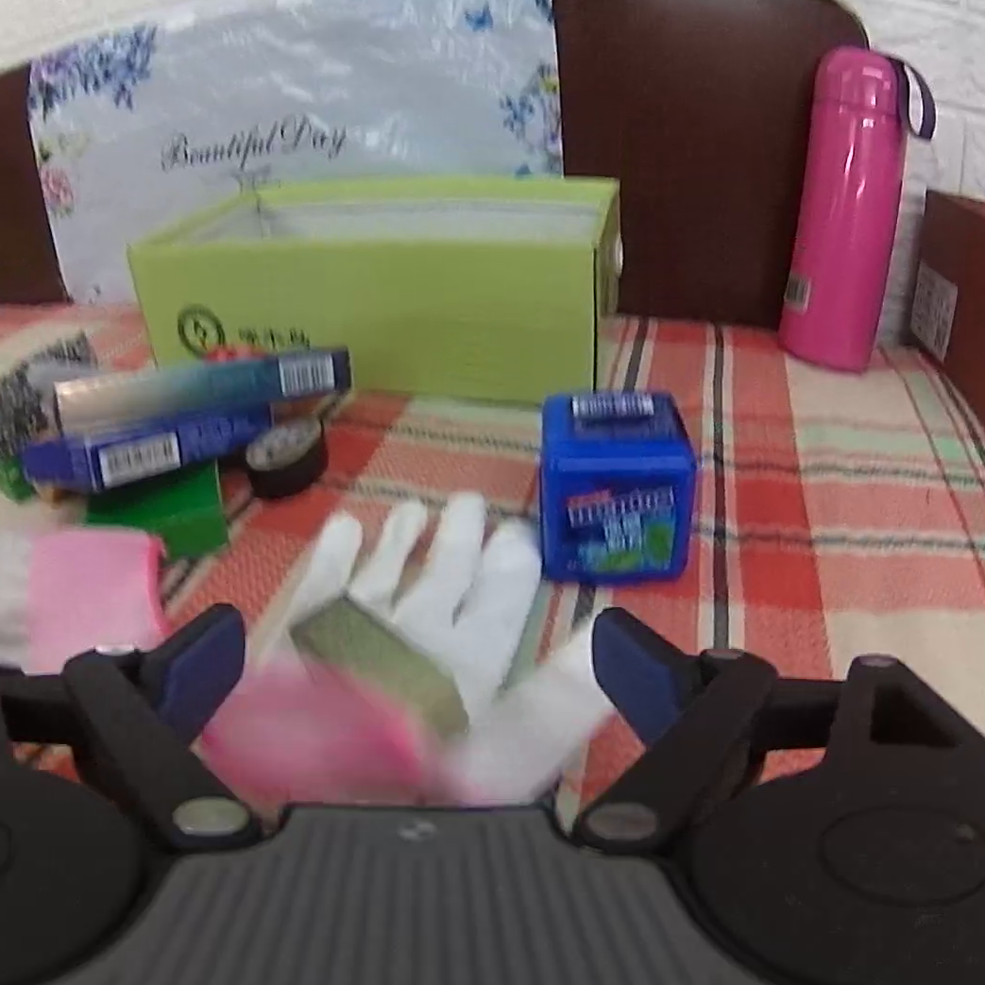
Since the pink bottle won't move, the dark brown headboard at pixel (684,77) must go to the right in the image to meet it.
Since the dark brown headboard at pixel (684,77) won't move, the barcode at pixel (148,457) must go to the right in the image to meet it.
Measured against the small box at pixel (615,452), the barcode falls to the left in the image.
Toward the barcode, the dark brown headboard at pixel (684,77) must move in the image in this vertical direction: down.
